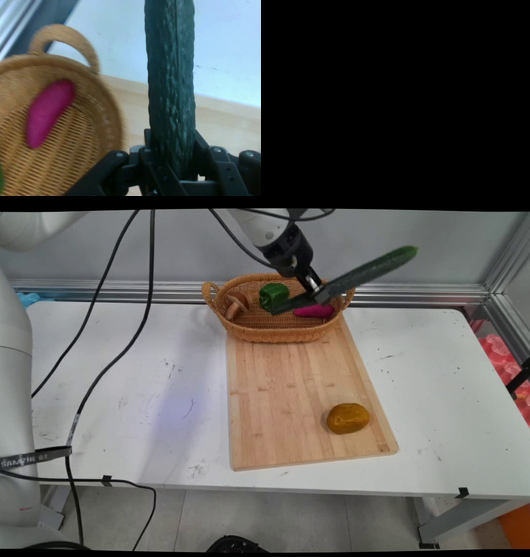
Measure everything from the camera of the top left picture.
Quick one: is the sweet potato near column 48, row 110 under 6.4 centimeters wide? Answer yes or no. Yes
What's the biggest dimension of the sweet potato near column 48, row 110? (Unit: cm) No need to be exact. Based on the photo, the length of the sweet potato near column 48, row 110 is estimated at 10 centimeters.
